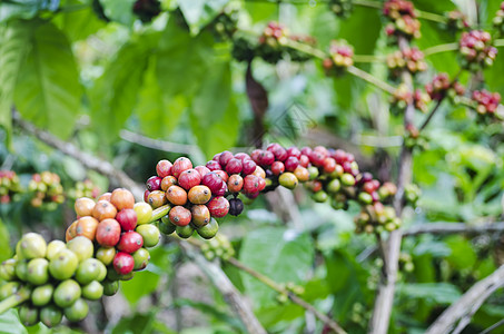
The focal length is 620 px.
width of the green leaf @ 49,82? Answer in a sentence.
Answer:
The width of the green leaf @ 49,82 is 0.060 m.
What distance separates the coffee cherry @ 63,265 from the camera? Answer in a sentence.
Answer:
The camera is separated from the coffee cherry @ 63,265 by 0.278 m.
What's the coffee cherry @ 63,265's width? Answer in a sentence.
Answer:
Side to side, the width of the coffee cherry @ 63,265 is about 0.014 m.
